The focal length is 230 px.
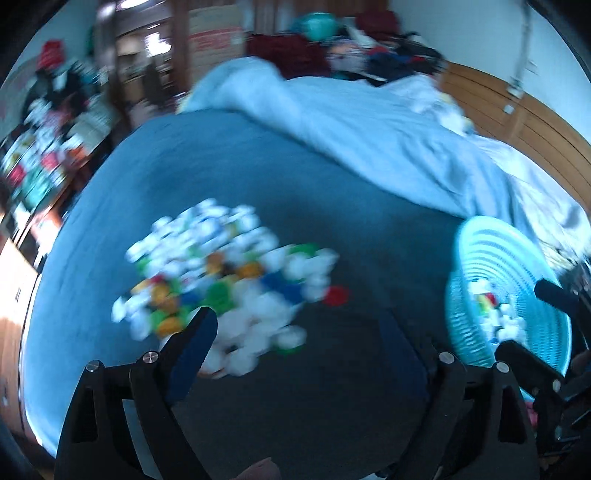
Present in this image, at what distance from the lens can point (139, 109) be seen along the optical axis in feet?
9.162

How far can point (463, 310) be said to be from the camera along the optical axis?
0.244 m

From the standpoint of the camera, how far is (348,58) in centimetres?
119.0

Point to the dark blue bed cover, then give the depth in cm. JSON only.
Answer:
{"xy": [332, 388], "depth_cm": 23.5}

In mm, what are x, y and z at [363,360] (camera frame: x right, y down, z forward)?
(87, 143, 261)

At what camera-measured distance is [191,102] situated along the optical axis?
0.913 meters

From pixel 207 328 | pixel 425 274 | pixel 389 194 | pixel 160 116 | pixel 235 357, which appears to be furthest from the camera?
pixel 160 116

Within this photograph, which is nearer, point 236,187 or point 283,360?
point 283,360

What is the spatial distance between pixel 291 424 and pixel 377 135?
731 millimetres

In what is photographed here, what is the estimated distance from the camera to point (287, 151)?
64.1cm

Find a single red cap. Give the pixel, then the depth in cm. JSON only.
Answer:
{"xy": [335, 295], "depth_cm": 31.9}

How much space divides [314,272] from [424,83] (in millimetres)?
1460

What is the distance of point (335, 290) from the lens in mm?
325

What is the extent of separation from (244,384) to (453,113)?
1.273 metres

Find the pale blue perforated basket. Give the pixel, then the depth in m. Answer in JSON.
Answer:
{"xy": [477, 236], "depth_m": 0.330}

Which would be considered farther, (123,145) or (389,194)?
(123,145)

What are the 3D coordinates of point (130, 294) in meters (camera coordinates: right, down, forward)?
(-0.268, 0.072, 0.291)

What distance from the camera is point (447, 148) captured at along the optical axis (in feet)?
1.727

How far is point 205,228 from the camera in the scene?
1.163ft

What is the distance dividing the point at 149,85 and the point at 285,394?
4237 mm
